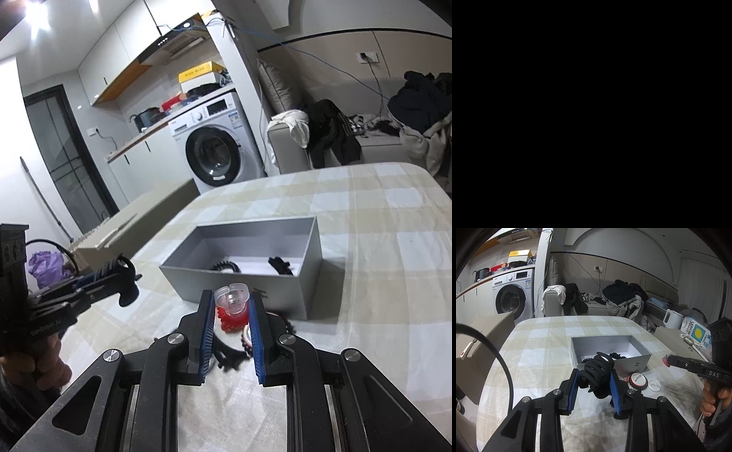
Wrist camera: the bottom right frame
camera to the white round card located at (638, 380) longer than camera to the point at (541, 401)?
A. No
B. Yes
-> B.
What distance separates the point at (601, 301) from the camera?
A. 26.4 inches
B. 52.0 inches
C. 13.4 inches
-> B.
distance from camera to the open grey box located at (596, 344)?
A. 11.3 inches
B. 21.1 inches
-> A.
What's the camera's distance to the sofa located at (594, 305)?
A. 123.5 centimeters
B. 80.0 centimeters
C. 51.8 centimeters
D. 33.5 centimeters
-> A.
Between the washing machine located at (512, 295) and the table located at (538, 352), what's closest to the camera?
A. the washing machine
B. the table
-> B.
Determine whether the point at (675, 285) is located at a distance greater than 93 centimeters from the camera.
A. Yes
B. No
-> A.
